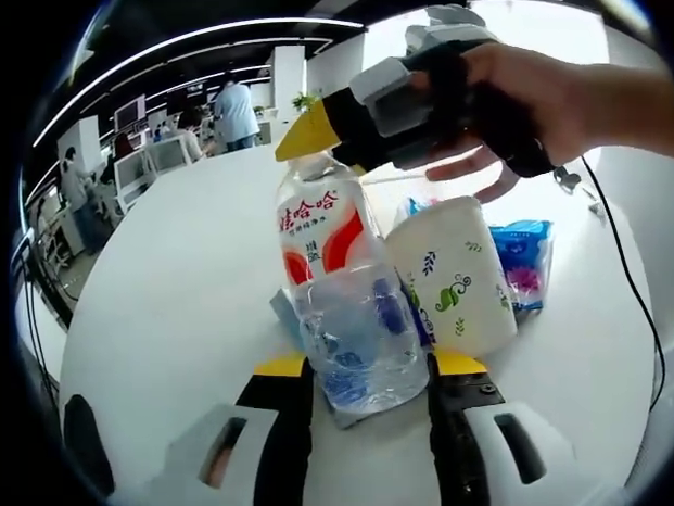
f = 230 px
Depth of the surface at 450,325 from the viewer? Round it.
About 4 in from the camera.
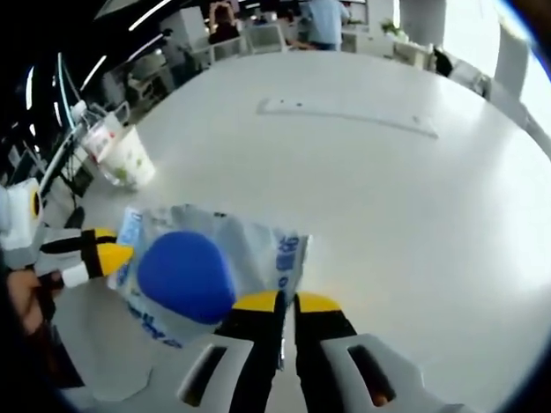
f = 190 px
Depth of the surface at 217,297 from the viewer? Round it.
About 5 in from the camera.
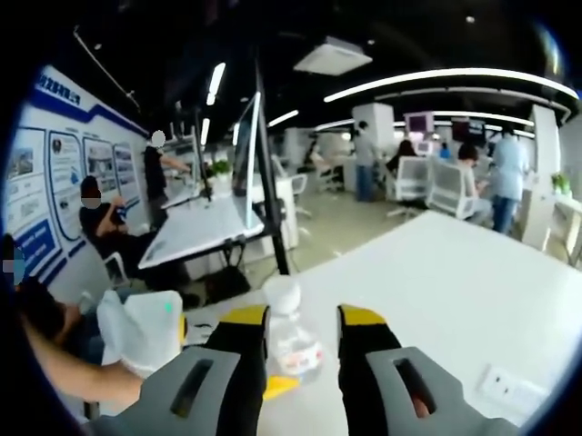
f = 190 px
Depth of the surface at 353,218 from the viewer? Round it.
About 105 in from the camera.
